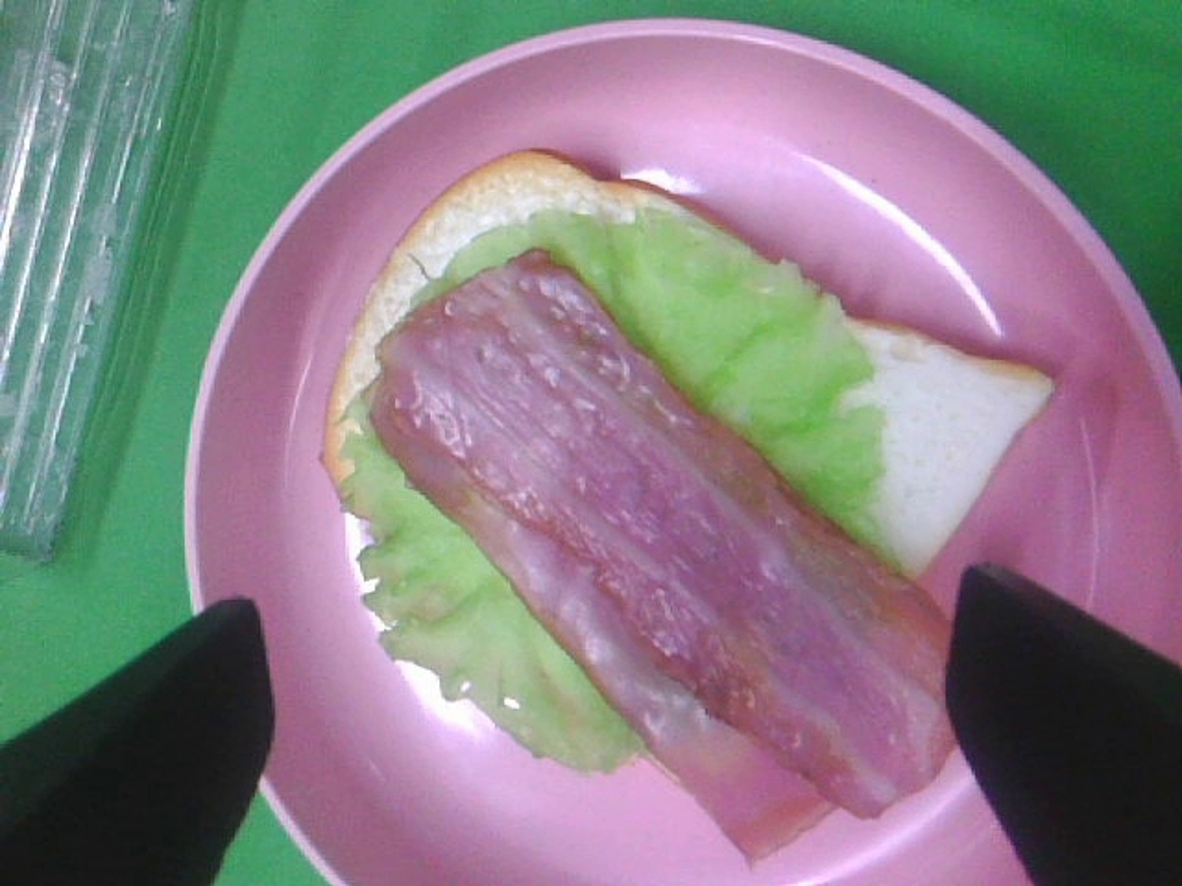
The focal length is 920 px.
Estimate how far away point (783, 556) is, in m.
0.180
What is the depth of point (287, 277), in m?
0.211
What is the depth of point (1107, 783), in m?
0.088
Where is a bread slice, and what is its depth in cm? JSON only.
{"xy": [953, 407], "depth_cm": 17.9}
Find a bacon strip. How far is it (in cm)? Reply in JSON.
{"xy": [621, 508], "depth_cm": 18.7}
